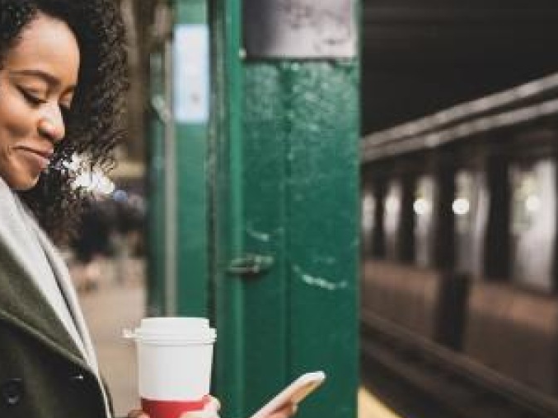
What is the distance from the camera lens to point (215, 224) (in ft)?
12.5

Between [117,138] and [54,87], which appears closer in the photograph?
[54,87]

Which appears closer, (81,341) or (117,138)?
(81,341)

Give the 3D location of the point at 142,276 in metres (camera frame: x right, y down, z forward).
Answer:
(-3.06, 1.52, 27.27)

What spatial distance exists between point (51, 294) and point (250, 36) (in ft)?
6.70

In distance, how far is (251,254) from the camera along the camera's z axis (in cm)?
360

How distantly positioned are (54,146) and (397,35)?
37.8 feet

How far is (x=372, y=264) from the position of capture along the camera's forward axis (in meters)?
25.4

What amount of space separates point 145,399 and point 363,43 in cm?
1209

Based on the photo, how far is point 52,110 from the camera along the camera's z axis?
1565mm

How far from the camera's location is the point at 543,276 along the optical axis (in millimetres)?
18544

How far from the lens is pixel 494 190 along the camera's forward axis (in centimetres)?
1909

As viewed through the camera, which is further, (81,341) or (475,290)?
(475,290)

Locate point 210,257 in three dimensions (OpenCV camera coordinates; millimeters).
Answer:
(-231, 165, 4117)

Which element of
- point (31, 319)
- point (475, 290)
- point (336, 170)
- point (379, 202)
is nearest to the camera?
point (31, 319)

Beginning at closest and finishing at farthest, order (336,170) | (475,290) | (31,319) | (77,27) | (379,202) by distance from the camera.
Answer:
(31,319) → (77,27) → (336,170) → (475,290) → (379,202)

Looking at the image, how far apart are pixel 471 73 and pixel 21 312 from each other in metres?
15.3

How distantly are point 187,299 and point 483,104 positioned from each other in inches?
315

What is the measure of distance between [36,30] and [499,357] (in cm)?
1409

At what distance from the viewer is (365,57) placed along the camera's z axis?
1467 cm

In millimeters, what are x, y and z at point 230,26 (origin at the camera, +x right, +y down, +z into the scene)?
(-149, -556, 3735)

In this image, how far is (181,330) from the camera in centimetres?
162

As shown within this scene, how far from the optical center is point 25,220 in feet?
5.22
